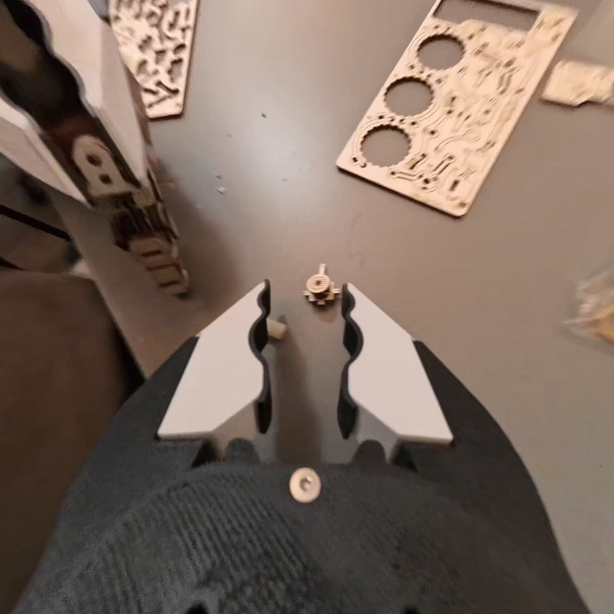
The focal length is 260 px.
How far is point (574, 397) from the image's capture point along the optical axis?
0.435 ft

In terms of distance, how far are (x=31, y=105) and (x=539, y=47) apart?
287 mm

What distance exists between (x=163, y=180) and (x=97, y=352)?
13.9cm

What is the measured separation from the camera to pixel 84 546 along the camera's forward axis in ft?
0.148

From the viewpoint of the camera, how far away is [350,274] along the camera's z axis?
0.544ft

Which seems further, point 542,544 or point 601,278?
point 601,278

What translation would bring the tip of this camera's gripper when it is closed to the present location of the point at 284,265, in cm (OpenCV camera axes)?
(-1.5, -1.3, 2.2)

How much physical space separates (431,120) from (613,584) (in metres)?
0.264

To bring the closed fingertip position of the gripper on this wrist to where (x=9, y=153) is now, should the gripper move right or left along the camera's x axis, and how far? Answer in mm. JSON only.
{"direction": "left", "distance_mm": 102}

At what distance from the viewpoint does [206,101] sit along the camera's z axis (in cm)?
21.2

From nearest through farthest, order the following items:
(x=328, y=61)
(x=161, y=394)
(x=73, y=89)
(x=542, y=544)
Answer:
(x=542, y=544) < (x=161, y=394) < (x=73, y=89) < (x=328, y=61)

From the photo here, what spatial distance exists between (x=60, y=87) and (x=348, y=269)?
0.521 ft

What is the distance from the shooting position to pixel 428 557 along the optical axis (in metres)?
0.041

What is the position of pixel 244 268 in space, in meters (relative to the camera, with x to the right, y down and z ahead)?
(-0.043, -0.027, 0.179)

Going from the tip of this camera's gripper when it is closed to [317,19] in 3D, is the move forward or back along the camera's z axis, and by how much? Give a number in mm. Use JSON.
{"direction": "forward", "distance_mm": 57}

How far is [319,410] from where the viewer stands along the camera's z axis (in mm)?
153

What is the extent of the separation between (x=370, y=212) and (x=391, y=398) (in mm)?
135

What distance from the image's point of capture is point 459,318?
0.491 feet

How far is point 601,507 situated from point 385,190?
0.656ft

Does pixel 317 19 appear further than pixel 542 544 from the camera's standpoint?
Yes

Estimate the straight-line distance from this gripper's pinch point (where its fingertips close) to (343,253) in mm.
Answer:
36

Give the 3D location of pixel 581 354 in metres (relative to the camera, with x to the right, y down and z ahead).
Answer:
(0.145, 0.025, 0.136)

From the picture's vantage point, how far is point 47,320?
190 millimetres

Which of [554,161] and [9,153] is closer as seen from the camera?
[9,153]

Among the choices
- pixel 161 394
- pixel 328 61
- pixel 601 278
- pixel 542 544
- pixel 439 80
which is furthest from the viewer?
pixel 328 61

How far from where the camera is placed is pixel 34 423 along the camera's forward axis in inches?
6.02

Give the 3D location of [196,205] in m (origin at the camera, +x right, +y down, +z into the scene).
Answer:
(-0.084, -0.077, 0.195)
